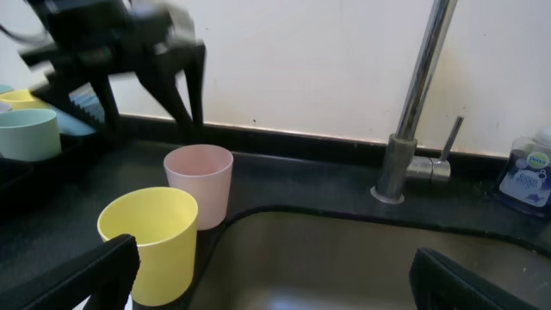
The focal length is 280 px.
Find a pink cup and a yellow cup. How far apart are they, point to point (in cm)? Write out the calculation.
Pink cup: at (200, 182), depth ~ 29.6 cm
Yellow cup: at (151, 232), depth ~ 27.7 cm
Gap in the image plane ~ 6.4 cm
Depth gap = 29.6 - 27.7 = 1.9 cm
Distance = sqrt(gap in the image plane**2 + depth gap**2) = sqrt(6.4**2 + 1.9**2) = 6.7 cm
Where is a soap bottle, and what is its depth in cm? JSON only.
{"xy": [526, 172], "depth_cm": 38.7}
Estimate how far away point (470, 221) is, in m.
0.376
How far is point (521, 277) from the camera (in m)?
0.335
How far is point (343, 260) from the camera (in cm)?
34.1
